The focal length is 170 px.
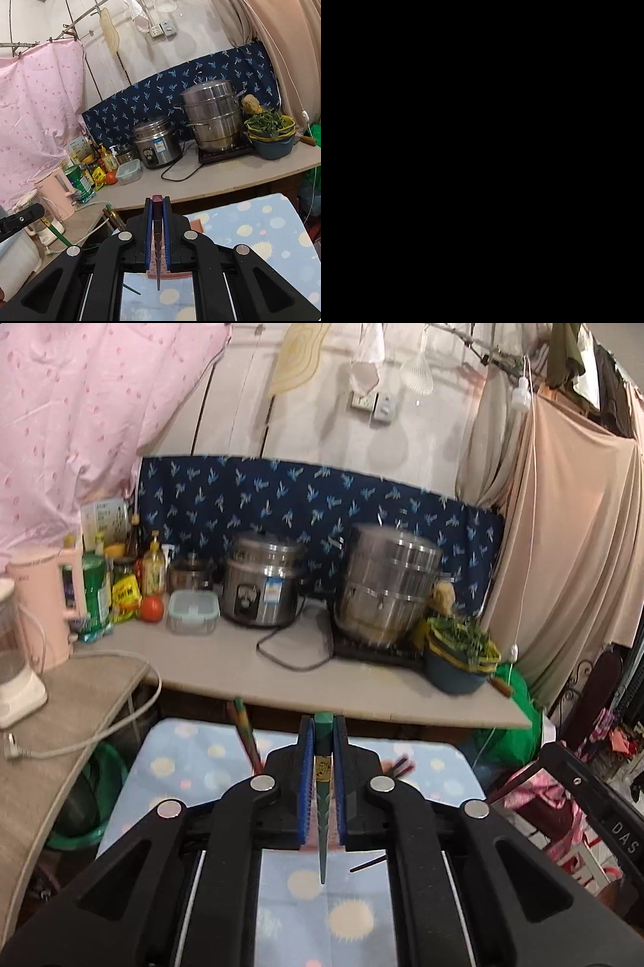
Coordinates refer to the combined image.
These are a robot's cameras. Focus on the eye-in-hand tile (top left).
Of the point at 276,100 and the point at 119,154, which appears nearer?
the point at 276,100

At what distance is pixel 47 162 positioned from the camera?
871 millimetres

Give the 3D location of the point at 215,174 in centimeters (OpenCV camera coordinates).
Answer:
(23.8, 6.1, 70.0)

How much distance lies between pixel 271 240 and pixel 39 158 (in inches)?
44.93

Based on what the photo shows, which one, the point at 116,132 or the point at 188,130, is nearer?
the point at 188,130

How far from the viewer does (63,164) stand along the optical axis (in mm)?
1006

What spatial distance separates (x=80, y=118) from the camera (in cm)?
121.9

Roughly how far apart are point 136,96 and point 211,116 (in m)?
0.605

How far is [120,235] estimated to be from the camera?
7.5cm

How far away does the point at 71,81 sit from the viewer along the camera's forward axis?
106.0 centimetres

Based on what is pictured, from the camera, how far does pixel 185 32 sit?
36.49 inches

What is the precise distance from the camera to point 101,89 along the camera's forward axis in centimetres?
122.5

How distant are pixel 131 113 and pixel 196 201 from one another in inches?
31.06

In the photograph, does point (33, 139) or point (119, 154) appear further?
point (119, 154)

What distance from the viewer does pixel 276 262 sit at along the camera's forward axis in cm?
27.1

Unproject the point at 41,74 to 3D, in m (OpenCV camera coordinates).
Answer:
(-0.823, -0.602, 0.835)

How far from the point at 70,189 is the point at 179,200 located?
53.8cm
